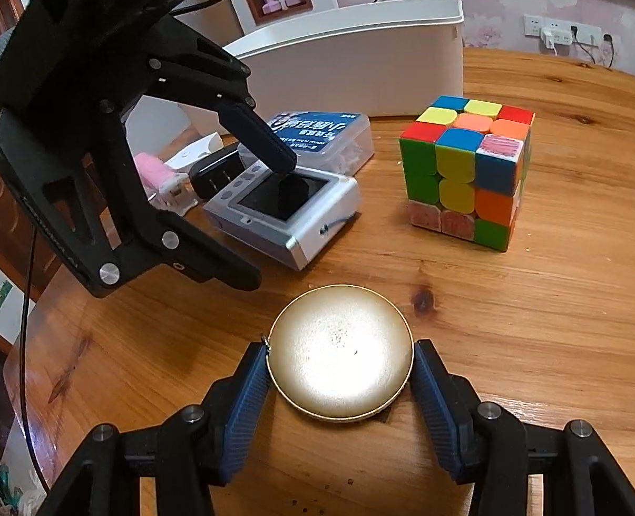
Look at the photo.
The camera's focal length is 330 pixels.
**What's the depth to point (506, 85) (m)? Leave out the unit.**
0.253

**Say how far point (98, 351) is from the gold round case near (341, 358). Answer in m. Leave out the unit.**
0.173

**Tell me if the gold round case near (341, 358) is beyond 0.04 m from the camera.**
yes

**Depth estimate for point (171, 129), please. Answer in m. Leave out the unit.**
2.006

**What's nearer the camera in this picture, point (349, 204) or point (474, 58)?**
point (349, 204)

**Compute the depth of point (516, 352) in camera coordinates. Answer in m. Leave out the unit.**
0.105

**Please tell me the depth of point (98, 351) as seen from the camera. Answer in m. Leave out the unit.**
0.174

